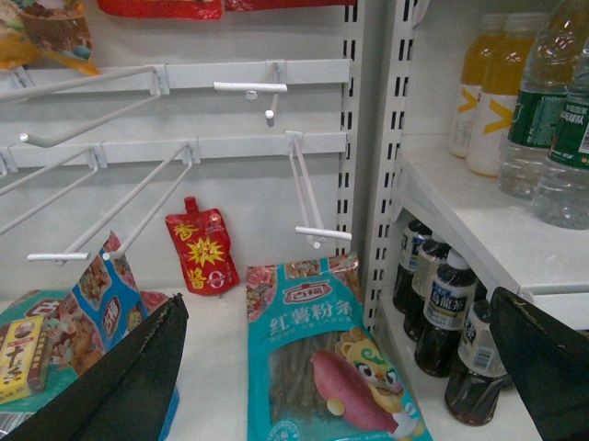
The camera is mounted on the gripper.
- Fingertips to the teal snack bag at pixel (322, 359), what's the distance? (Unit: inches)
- Around 15.4 inches
